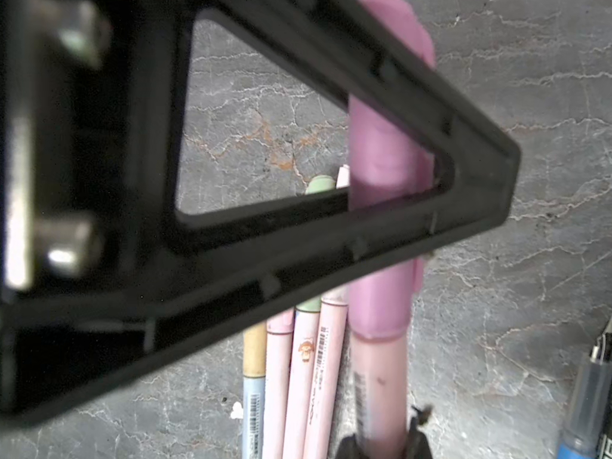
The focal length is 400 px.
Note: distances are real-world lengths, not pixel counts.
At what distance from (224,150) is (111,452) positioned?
18.2 centimetres

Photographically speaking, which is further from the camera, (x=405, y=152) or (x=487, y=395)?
(x=487, y=395)

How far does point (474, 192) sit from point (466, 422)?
119 millimetres

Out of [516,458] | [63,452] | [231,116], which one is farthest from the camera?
[63,452]

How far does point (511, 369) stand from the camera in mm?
145

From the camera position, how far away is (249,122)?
9.01 inches

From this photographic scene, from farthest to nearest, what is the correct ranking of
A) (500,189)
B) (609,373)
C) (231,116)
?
(231,116) → (609,373) → (500,189)

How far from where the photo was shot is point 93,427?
0.914ft

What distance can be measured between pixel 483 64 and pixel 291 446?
17.8cm

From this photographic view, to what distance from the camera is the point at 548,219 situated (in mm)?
142

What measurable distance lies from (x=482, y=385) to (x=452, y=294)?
0.116 ft

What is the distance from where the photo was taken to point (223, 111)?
0.240 meters

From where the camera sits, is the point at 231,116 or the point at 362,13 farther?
the point at 231,116

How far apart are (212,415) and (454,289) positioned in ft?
0.476

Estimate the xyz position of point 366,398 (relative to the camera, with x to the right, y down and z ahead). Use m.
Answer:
(0.014, 0.034, 0.085)

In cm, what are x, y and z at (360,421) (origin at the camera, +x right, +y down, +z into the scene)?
(1.3, 3.9, 8.8)

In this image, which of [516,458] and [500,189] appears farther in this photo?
[516,458]

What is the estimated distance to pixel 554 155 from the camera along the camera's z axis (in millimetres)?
143

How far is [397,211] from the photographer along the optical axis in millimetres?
66

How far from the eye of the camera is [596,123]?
5.33 inches

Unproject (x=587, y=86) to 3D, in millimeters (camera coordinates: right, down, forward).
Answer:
(107, -51, 138)

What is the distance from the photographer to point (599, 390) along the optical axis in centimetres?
12.1

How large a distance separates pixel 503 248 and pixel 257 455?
0.144 meters
